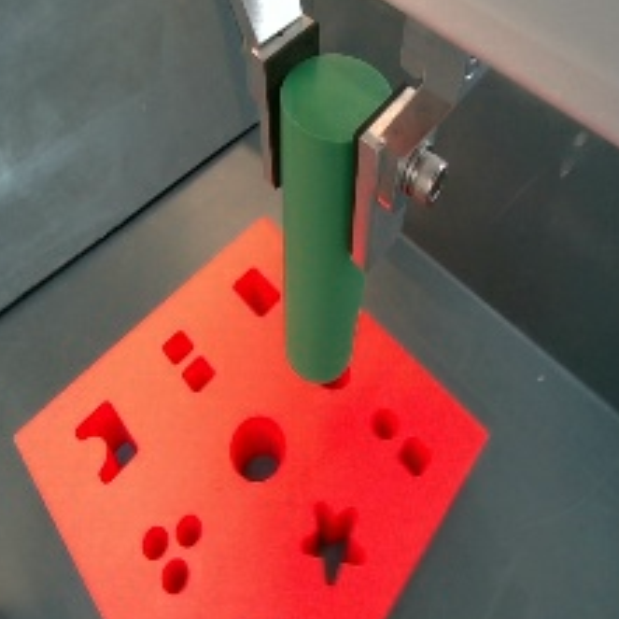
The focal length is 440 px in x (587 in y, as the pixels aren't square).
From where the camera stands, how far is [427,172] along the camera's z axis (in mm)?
106

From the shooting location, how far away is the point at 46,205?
1.340ft

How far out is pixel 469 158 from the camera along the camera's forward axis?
38.4 cm

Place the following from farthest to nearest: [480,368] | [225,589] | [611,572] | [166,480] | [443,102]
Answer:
1. [480,368]
2. [611,572]
3. [166,480]
4. [225,589]
5. [443,102]

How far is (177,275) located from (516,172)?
310 mm

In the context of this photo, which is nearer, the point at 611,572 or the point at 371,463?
the point at 371,463

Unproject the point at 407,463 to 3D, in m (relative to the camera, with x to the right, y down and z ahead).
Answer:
(0.069, 0.082, 0.312)

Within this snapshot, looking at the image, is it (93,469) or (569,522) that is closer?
(93,469)

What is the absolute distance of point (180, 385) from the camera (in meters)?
0.311

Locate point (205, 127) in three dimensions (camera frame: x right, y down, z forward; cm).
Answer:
(-11.9, -15.7, 49.5)

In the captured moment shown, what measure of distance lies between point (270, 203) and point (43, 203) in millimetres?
220

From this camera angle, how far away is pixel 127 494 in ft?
0.899

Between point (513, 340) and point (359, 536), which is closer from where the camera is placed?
point (359, 536)

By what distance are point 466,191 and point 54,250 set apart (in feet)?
1.273

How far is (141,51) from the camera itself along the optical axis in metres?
0.459

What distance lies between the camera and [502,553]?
12.40 inches

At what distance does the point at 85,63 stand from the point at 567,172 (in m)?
0.449

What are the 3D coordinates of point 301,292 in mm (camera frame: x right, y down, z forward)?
(-3, -5, 154)

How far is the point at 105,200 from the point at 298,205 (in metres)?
0.371

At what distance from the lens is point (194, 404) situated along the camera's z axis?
11.97 inches

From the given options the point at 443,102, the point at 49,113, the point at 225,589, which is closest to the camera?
the point at 443,102

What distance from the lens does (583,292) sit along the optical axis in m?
0.354

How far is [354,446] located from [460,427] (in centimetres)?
7.5
